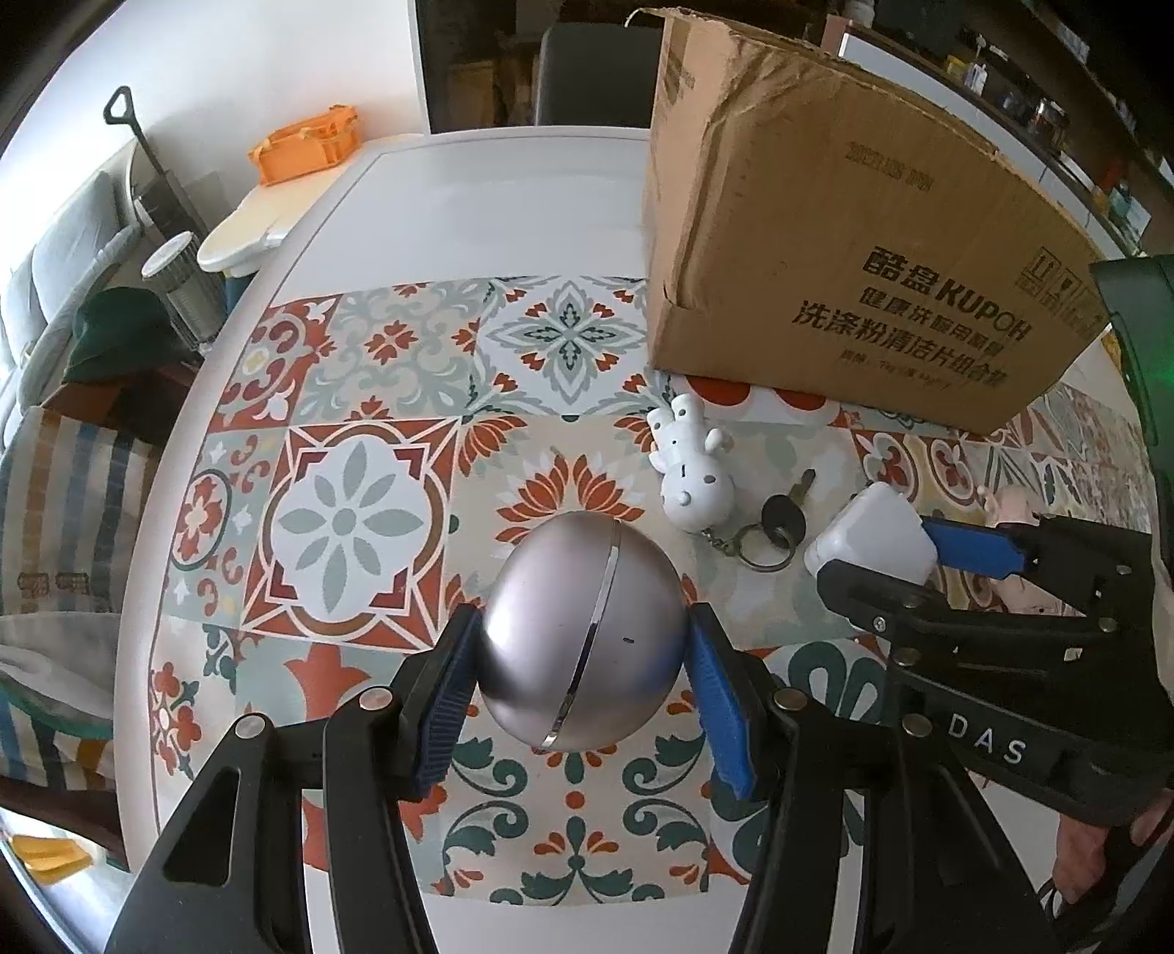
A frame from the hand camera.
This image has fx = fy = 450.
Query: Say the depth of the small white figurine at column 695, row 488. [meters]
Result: The small white figurine at column 695, row 488 sits about 0.147 meters away.
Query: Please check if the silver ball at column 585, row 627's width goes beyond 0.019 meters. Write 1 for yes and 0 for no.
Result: 1
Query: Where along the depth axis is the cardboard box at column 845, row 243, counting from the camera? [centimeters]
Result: It's about 11.4 centimeters away.
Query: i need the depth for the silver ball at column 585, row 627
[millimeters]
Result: Its depth is about 96 millimeters.
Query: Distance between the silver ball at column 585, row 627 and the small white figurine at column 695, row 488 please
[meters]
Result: It's about 0.071 meters.
